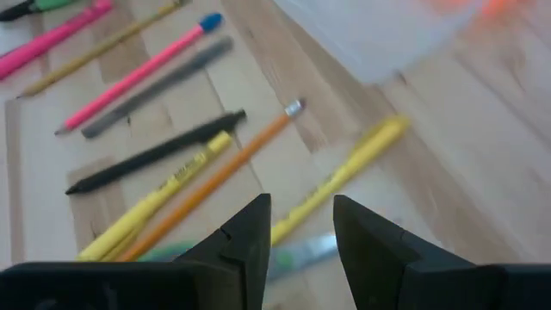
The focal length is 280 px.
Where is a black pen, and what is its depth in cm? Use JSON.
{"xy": [201, 133], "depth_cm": 21.9}
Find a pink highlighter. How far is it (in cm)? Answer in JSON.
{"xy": [26, 52], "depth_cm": 27.0}
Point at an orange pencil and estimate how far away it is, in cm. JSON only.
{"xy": [142, 246], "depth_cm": 18.6}
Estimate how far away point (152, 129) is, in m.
0.23
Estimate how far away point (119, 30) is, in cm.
28.7
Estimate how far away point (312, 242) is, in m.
0.18
